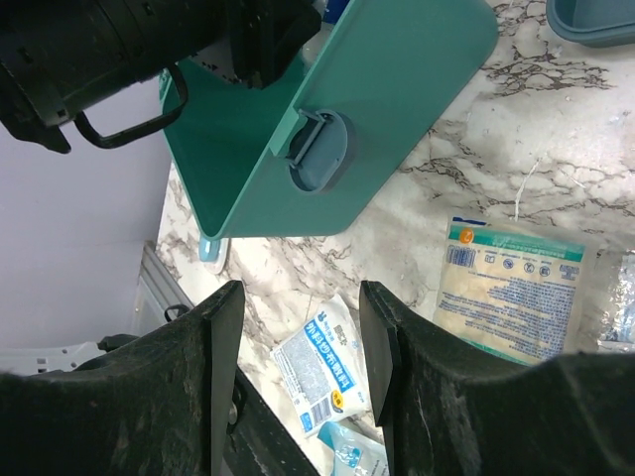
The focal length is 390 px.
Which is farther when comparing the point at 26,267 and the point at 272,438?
the point at 26,267

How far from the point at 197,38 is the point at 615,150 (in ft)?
0.75

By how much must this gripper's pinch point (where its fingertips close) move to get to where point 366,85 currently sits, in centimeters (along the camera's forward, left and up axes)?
(6.5, -3.3, 10.3)

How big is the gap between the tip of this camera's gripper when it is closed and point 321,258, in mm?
220

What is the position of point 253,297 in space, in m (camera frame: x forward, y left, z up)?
(0.454, 0.076, -0.068)

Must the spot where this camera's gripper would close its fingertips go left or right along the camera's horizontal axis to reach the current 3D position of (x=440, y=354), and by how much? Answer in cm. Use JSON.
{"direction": "right", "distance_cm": 3.1}

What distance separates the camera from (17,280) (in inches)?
23.79

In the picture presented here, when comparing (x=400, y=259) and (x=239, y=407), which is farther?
(x=239, y=407)

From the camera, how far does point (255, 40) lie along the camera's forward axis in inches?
8.95

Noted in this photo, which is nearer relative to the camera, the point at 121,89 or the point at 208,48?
the point at 121,89

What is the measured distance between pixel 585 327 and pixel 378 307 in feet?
0.50

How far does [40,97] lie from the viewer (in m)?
0.17

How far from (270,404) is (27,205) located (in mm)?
462

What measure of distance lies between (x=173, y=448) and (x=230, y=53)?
8.37 inches

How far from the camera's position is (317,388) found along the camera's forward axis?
34.5cm

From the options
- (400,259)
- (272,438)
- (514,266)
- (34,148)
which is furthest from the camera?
(34,148)

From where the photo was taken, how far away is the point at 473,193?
0.850 feet

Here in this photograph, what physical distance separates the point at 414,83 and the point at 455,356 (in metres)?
0.20

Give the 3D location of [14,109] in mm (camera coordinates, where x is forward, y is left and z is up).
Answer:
(174, 138, 59)

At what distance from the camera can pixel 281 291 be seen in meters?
0.41

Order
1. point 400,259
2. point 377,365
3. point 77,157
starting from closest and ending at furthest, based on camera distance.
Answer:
point 377,365 < point 400,259 < point 77,157

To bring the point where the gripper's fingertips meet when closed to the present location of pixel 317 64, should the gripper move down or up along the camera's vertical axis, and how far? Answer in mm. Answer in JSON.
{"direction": "up", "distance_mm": 103}

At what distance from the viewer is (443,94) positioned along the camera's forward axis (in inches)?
10.09

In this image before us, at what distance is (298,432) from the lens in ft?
1.30

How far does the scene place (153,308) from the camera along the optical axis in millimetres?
686

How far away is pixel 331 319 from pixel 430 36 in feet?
0.74

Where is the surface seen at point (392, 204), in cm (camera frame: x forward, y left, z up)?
(30.8, -5.8, 2.8)
